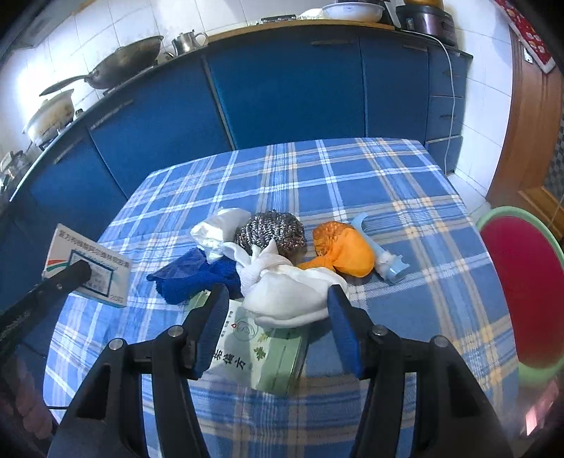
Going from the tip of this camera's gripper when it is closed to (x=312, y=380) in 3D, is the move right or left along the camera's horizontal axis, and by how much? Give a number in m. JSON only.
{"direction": "right", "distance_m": 0.021}

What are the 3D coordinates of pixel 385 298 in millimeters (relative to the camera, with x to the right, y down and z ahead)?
(82, 50, 147)

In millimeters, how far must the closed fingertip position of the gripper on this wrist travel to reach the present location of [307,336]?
36

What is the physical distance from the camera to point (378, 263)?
0.15 meters

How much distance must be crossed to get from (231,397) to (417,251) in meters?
0.19

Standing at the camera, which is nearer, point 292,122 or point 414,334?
point 414,334

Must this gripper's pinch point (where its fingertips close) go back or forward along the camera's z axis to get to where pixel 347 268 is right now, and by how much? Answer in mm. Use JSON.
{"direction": "forward", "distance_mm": 23}

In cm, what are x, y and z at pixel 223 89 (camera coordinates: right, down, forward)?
(-14.6, -37.3, 45.7)

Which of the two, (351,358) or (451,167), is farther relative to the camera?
(451,167)

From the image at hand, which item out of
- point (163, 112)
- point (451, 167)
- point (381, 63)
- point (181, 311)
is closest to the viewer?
point (181, 311)

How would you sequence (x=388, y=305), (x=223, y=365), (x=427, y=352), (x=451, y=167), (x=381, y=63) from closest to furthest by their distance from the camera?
(x=427, y=352), (x=223, y=365), (x=388, y=305), (x=381, y=63), (x=451, y=167)

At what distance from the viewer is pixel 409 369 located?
0.198ft

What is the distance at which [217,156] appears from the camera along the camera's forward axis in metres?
0.39

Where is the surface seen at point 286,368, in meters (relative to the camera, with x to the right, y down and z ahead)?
(0.004, 0.079, 0.108)

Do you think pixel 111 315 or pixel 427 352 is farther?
pixel 111 315

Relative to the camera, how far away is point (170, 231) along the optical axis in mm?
261

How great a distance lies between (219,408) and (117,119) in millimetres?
647

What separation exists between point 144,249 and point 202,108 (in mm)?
422

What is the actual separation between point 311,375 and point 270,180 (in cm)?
23.7

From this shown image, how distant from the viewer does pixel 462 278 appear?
5.28 inches

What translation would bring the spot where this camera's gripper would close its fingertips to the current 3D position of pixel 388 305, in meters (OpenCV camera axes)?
(0.081, 0.018, 0.013)

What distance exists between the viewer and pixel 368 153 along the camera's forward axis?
0.947ft

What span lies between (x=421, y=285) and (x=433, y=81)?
97.2cm

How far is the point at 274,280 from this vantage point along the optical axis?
0.12 metres

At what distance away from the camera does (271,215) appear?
0.579 ft

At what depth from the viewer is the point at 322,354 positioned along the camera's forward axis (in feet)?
0.43

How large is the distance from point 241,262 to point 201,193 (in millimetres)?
206
